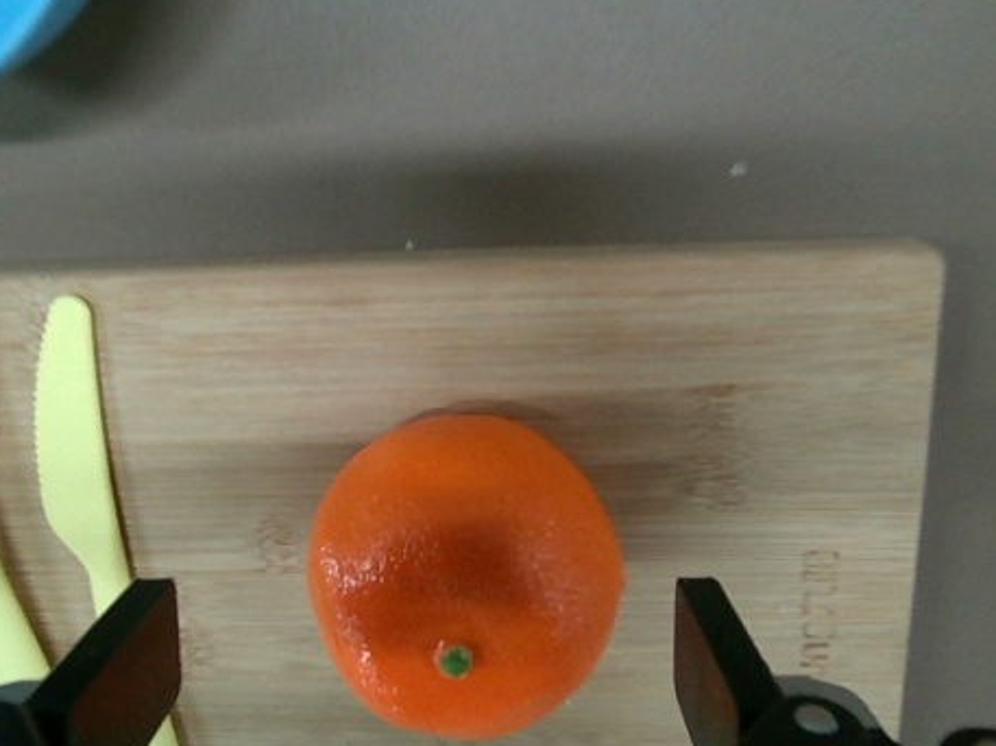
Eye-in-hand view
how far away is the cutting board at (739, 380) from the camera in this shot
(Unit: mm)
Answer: Approximately 222 millimeters
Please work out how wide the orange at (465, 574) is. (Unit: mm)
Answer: Approximately 72 millimeters
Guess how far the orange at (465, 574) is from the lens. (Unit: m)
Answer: Approximately 0.182 meters
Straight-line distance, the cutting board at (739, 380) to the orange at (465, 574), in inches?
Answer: Approximately 3.5 inches
